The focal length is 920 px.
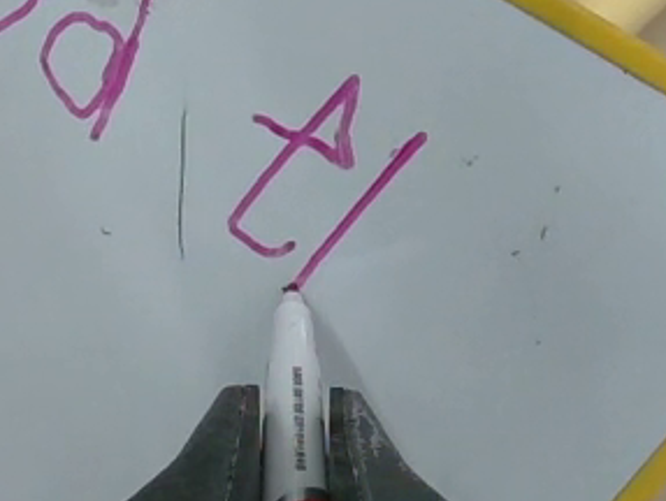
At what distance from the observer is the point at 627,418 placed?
0.183 m

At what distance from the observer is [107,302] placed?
8.34 inches

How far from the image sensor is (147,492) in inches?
3.77

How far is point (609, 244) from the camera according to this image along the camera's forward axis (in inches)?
6.98

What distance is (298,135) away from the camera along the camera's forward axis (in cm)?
18.9

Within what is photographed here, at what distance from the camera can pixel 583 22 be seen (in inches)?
6.70

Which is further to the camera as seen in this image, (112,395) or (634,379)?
(112,395)

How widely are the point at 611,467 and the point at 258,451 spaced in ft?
0.331

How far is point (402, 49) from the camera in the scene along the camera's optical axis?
180 mm

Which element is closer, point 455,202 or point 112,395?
point 455,202

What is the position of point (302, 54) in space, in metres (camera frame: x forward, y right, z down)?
(0.185, -0.006, -0.039)

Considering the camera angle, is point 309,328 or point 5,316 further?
point 5,316

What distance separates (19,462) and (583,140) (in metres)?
0.158

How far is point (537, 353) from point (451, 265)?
0.025 meters

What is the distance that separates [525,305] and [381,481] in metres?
0.092

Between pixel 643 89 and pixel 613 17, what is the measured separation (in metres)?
0.249

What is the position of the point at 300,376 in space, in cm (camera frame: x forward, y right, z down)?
(14.9, -0.5, 2.1)

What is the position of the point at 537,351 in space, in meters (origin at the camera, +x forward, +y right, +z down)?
(0.185, 0.041, 0.021)

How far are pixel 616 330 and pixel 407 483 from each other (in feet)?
0.307

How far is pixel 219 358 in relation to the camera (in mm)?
206

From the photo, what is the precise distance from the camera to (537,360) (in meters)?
0.186
